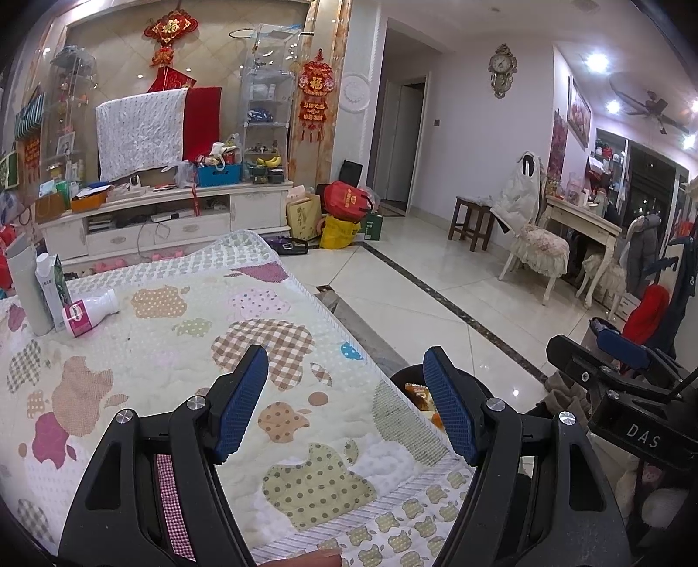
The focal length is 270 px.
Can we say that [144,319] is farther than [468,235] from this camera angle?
No

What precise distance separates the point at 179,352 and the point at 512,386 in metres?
1.192

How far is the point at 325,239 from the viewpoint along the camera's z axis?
2011 mm

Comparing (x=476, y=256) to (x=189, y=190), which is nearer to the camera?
(x=189, y=190)

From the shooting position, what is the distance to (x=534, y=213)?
1.703 m

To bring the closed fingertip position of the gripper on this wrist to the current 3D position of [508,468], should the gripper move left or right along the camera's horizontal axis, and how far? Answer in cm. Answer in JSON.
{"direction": "right", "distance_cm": 4.1}

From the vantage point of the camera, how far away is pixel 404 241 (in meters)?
2.442

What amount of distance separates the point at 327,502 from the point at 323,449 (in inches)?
2.19

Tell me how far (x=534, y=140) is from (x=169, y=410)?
2974 mm

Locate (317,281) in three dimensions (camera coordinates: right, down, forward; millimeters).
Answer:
(-165, -26, 1567)

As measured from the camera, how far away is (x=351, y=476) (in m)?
0.195

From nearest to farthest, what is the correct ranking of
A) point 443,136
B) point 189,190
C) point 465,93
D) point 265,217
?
point 189,190 < point 265,217 < point 465,93 < point 443,136

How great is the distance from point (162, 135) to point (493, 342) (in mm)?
2502

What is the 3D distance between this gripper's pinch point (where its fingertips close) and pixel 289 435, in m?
0.156

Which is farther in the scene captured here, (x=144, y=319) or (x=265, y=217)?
(x=265, y=217)

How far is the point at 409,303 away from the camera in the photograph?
4.798ft

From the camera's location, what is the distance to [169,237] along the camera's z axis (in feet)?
4.839

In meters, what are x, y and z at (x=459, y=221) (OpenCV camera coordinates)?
(1.282, -0.717, 2.784)

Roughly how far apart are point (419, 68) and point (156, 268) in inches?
157.42

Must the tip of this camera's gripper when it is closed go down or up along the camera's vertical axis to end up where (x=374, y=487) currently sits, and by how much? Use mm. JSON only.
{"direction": "down", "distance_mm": 142}

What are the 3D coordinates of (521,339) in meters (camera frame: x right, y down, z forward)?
(0.988, 0.303, 1.253)

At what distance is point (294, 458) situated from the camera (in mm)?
205

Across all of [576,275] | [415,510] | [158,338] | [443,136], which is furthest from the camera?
[443,136]

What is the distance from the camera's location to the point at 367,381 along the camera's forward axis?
1.002ft

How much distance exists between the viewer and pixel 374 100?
6.844 ft

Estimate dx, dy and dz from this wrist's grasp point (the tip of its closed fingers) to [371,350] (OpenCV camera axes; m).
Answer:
(0.105, 0.233, 0.962)

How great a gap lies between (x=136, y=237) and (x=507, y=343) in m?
2.306
